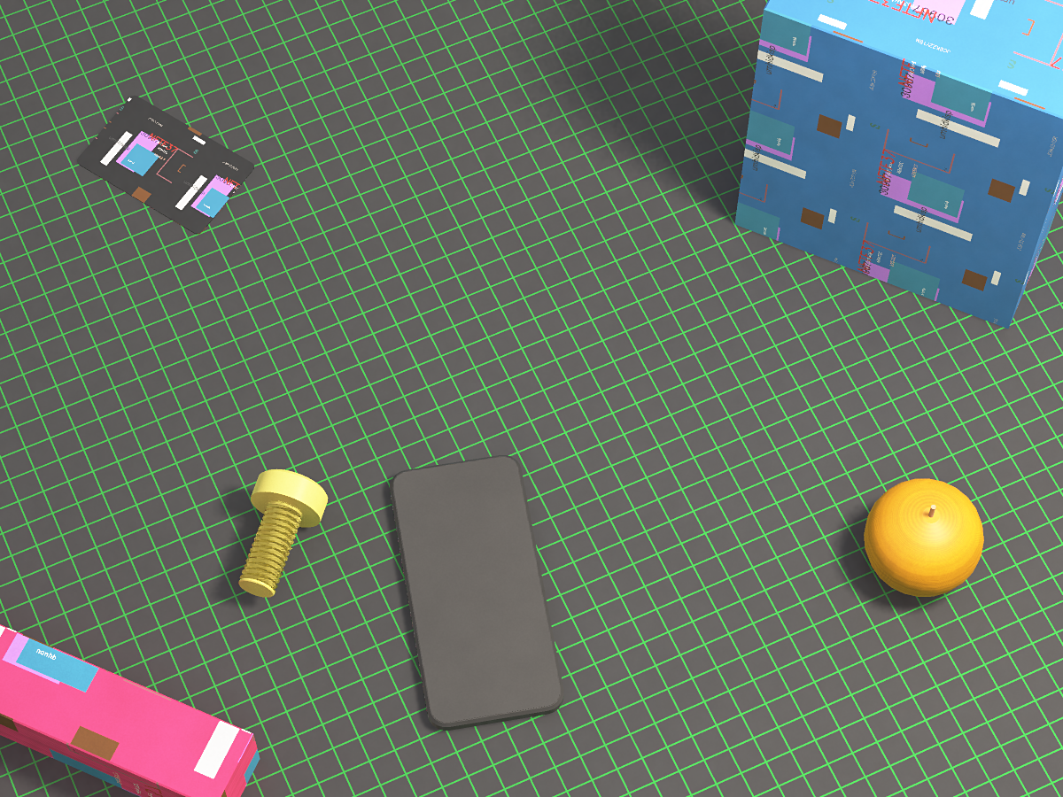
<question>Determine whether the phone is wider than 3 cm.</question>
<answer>yes</answer>
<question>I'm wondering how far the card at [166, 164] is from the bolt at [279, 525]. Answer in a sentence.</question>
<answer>The 3D distance between the bolt at [279, 525] and the card at [166, 164] comes to 25 cm.</answer>
